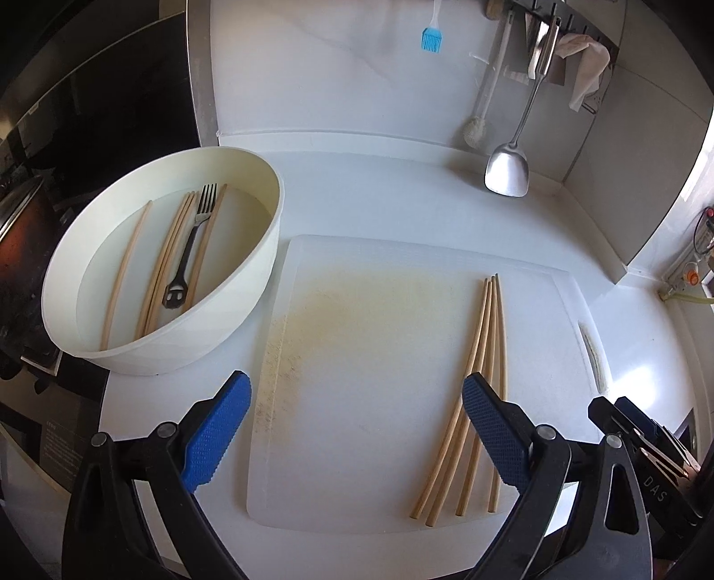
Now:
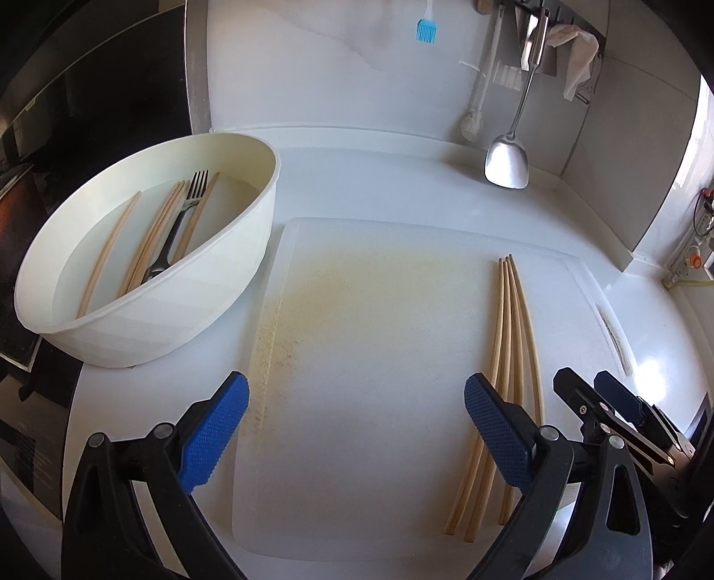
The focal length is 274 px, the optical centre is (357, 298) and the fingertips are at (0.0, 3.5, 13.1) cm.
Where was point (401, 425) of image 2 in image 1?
[384, 429]
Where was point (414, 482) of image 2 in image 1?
[390, 474]
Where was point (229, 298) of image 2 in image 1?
[242, 317]
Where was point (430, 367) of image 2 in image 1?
[412, 382]
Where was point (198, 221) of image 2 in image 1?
[210, 238]
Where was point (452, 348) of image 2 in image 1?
[433, 365]
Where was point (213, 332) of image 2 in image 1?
[227, 345]
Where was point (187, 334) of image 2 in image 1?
[206, 349]
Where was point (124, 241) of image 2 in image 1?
[141, 255]
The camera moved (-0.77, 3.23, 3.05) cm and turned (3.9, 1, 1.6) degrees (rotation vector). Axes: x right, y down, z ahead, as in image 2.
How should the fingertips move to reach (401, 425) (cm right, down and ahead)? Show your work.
Same point in image 1: (384, 429)
Lens distortion: too large to triangulate
Depth: about 14.2 cm
Right of the camera: about 2.5 cm
Down from the camera: about 7.2 cm
Offset = (right, down, depth) - fingertips = (2.5, 7.2, 14.2) - (0.0, 3.5, 13.1) = (2.5, 3.7, 1.1) cm
Between the fingers? no
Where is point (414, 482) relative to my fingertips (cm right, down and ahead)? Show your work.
Same point in image 1: (390, 474)
Lens distortion: too large to triangulate
Depth: about 12.1 cm
Right of the camera: about 3.1 cm
Down from the camera: about 9.9 cm
Offset = (right, down, depth) - fingertips = (3.1, 9.9, 12.1) - (0.0, 3.5, 13.1) = (3.1, 6.4, -1.0) cm
Between the fingers? no
